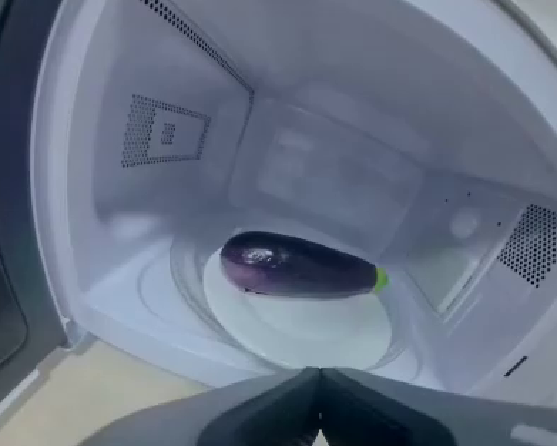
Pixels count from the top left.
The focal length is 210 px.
<question>From the camera, how far is pixel x=148, y=94? Roughly is fine.</question>
<answer>About 15 centimetres from the camera.</answer>
<question>Of pixel x=198, y=79 and the dark purple eggplant at x=288, y=265, is the latter farther from the camera? Write 1 for yes and 0 for no.</question>
<answer>0</answer>
<question>closer to camera: pixel x=346, y=441 or pixel x=261, y=101?</question>
<answer>Pixel x=346, y=441 is closer.</answer>
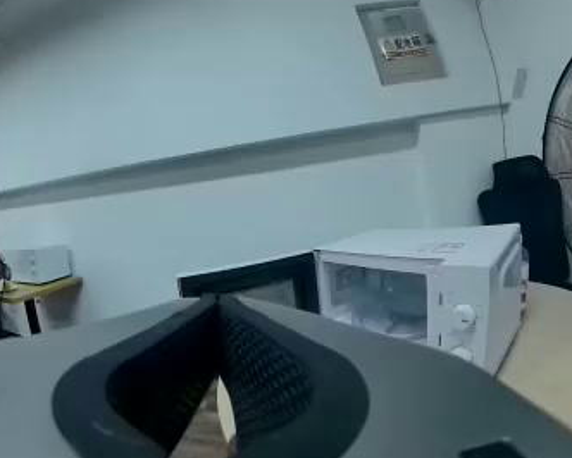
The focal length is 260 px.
<question>From the camera, how far is pixel x=23, y=331? Roughly is fine.</question>
<answer>About 162 centimetres from the camera.</answer>
<question>Of pixel x=105, y=4 and pixel x=376, y=243, is the latter farther from the camera? Write 1 for yes and 0 for no.</question>
<answer>0</answer>
<question>closer to camera: pixel x=49, y=226 or pixel x=124, y=19?</question>
<answer>Pixel x=124, y=19 is closer.</answer>
